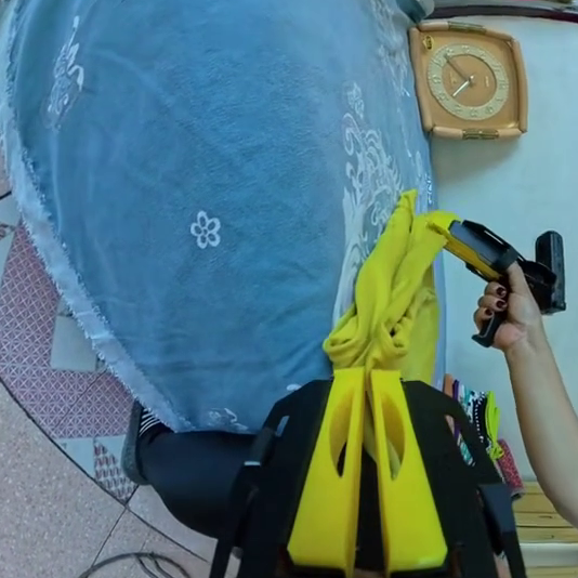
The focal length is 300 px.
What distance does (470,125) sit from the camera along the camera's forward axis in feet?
4.07

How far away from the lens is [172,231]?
31.0 centimetres

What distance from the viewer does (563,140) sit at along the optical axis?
1122 mm

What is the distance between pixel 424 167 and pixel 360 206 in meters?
1.00

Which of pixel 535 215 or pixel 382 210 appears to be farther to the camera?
pixel 535 215

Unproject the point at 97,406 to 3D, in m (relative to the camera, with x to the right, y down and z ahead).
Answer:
(-0.624, 0.312, 0.837)

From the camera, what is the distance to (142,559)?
747 millimetres

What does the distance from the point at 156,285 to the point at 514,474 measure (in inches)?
103.21

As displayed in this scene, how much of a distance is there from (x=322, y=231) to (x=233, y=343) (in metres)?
0.16

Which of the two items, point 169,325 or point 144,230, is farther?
point 169,325

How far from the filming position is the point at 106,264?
39.1 centimetres

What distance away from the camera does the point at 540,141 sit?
1194 millimetres

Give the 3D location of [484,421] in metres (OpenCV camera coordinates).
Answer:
(1.176, 0.759, 1.448)

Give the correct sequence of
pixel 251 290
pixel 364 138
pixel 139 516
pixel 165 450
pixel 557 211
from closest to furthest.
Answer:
1. pixel 251 290
2. pixel 364 138
3. pixel 165 450
4. pixel 139 516
5. pixel 557 211

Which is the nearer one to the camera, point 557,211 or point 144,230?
point 144,230

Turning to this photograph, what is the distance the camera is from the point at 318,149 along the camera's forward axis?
0.32 meters

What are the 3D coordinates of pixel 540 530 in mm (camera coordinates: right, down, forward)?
(2264, 2117, 1479)

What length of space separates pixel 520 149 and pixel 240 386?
177.5 cm

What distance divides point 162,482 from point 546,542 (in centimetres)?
324.3

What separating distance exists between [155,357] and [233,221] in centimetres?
28.3

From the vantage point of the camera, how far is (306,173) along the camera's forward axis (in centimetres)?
30.5

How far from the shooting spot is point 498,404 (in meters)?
1.90

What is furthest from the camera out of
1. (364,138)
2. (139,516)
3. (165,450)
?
(139,516)
